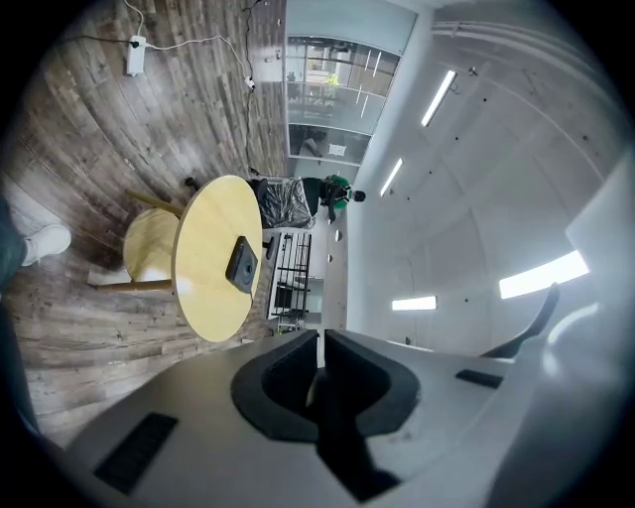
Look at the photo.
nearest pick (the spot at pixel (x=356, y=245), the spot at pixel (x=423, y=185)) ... The spot at pixel (x=423, y=185)
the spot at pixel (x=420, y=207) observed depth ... 12.2 ft
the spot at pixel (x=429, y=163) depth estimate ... 10.6 ft
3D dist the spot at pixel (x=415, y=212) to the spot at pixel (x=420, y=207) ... 0.8 ft
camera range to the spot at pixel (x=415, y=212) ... 12.8 ft
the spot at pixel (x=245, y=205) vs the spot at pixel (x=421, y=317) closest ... The spot at pixel (x=245, y=205)
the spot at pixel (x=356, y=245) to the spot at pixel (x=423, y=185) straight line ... 9.2 ft
